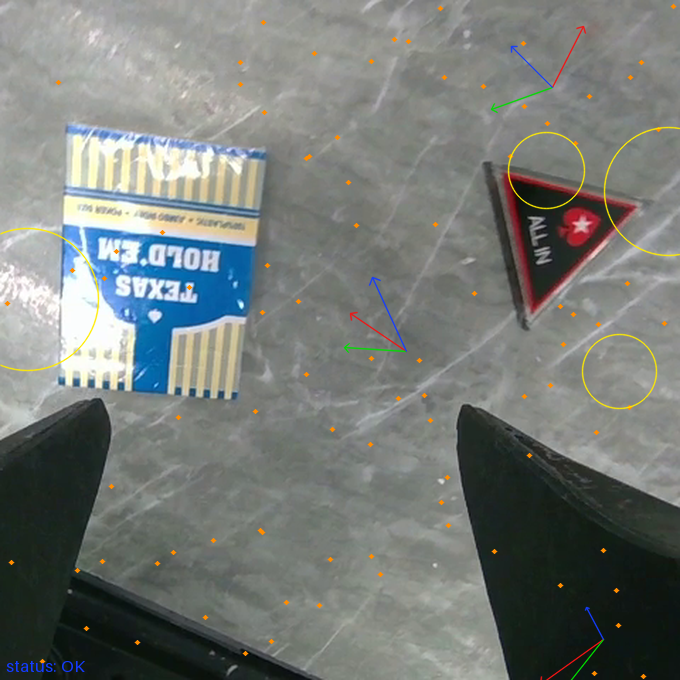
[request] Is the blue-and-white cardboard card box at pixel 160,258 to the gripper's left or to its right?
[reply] Left
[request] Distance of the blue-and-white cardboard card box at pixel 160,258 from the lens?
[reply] 21.1cm
